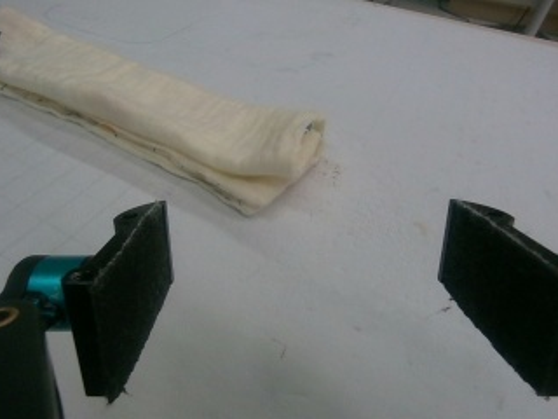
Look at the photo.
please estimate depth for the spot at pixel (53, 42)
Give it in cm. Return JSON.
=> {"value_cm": 28.7}
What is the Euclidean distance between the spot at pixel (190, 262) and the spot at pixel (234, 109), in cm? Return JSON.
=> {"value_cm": 10.9}
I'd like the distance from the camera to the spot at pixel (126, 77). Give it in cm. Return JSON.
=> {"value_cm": 25.0}
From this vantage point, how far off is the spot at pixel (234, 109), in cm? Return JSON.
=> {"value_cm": 23.8}
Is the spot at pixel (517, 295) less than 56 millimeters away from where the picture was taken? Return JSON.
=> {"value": false}
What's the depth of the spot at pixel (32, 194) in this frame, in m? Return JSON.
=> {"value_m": 0.196}
